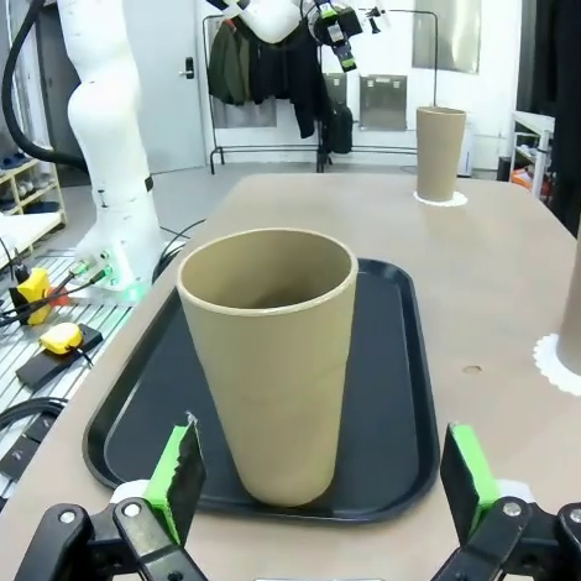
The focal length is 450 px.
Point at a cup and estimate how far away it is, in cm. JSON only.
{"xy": [266, 293], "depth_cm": 26.3}
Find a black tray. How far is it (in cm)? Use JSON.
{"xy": [390, 450], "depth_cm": 30.8}
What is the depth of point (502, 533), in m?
0.080
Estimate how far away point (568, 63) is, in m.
1.637
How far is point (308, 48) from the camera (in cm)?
315.4
